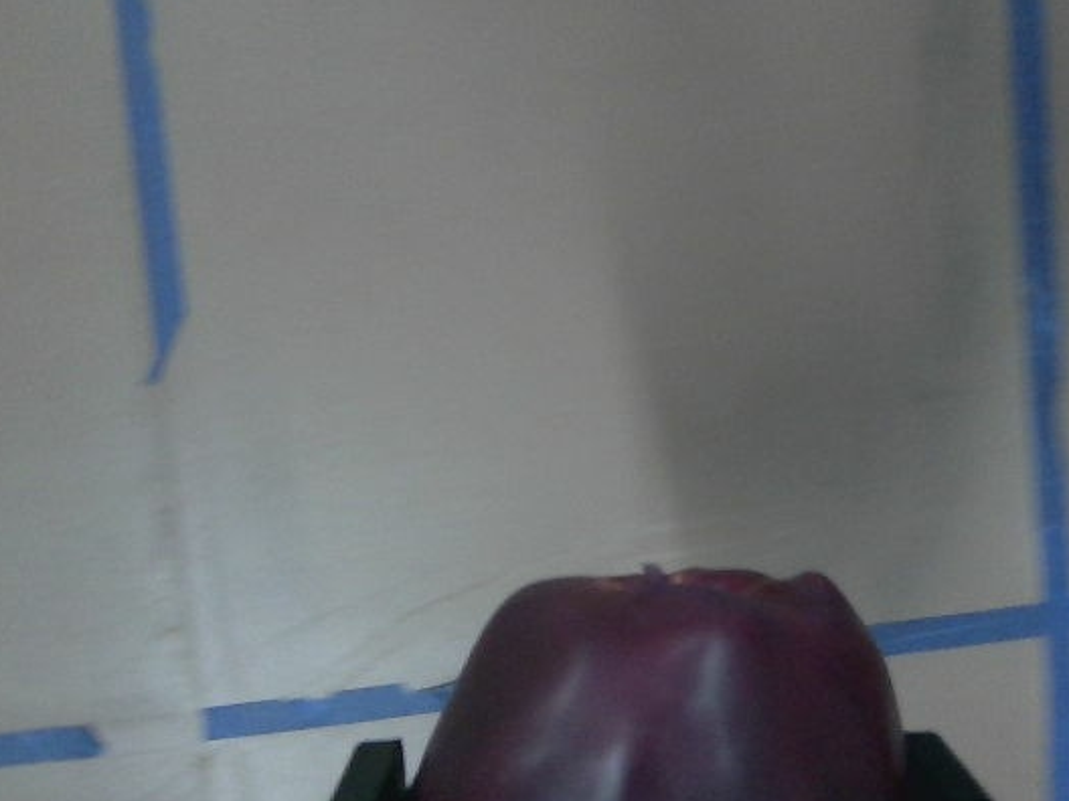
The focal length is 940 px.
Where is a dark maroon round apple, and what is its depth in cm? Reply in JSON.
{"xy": [661, 745], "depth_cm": 13.2}
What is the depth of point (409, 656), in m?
0.271
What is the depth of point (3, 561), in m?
0.268
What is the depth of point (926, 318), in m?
0.264
